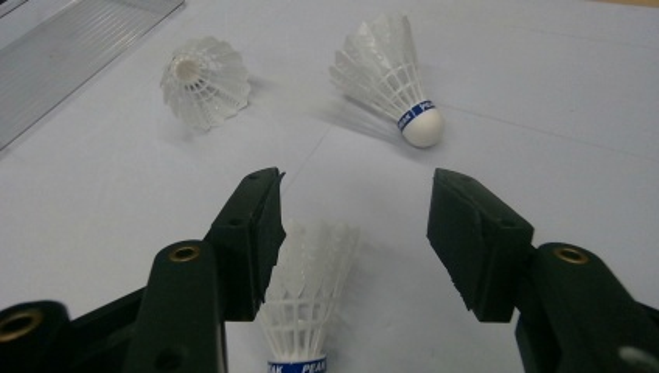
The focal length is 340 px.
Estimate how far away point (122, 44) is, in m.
0.339
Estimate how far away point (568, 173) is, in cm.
19.5
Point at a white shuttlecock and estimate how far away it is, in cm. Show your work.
Position in the image: (204, 86)
Opposite edges: (180, 47), (229, 115)
Span in pixels = sqrt((229 - 180)^2 + (115 - 47)^2) = 84 px
Physical span: about 6.8 cm
Distance = focal length * physical span / span in pixels = 340 * 6.8 / 84 = 27.5 cm
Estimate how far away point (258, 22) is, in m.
0.327
